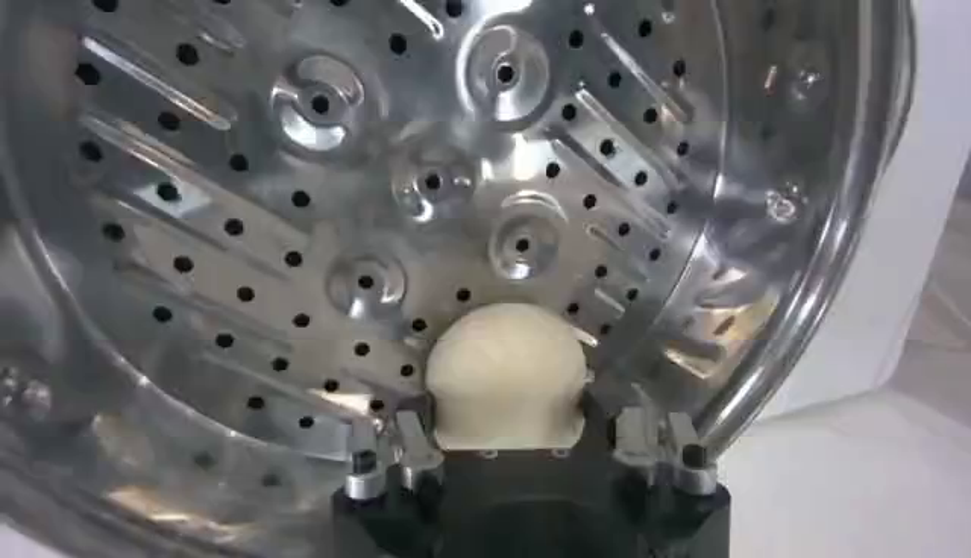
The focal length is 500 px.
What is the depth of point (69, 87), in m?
0.156
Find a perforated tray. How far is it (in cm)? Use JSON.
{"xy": [349, 228], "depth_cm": 20.0}
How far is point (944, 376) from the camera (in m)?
0.614
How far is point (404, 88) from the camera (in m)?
0.186
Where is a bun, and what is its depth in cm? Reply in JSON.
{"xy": [505, 375], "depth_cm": 19.5}
